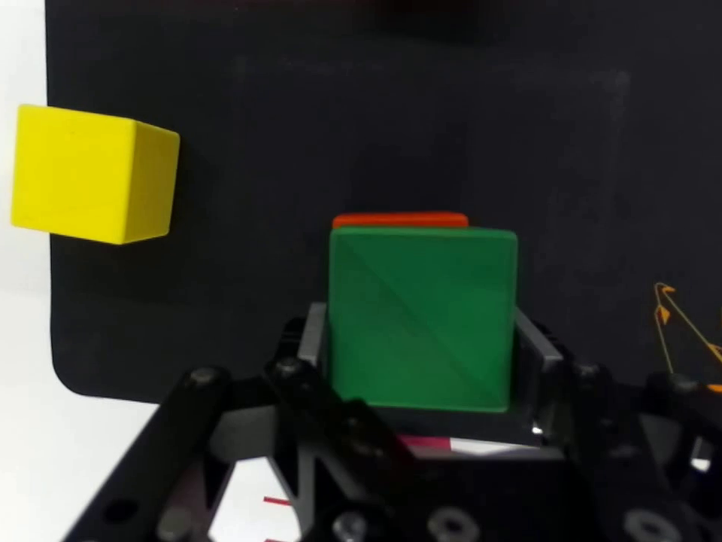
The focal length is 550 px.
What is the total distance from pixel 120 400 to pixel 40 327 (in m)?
0.057

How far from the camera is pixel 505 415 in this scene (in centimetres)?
27.2

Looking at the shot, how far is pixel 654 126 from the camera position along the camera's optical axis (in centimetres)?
25.3

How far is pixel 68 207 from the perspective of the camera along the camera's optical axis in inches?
8.30

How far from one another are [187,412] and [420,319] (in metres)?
0.071

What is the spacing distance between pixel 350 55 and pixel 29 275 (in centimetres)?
19.5

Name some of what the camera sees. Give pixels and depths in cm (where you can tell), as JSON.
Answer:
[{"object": "green cube", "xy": [423, 302], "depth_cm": 15.4}, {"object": "red cube", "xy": [400, 219]}, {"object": "yellow cube", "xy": [73, 174], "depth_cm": 20.9}]

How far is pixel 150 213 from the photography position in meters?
0.234

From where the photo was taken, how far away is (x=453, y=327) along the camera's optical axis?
0.507ft

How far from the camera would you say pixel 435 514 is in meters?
0.078

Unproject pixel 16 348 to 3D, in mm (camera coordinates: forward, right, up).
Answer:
(278, -183, -41)

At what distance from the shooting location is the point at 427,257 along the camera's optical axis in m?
0.153

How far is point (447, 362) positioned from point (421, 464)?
0.211 ft

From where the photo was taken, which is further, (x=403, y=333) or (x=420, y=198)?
(x=420, y=198)

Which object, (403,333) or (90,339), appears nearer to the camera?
(403,333)

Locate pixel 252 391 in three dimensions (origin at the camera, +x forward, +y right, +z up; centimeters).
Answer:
(12.3, -2.5, -2.7)

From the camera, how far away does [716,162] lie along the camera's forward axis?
0.255m

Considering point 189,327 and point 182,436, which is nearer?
point 182,436
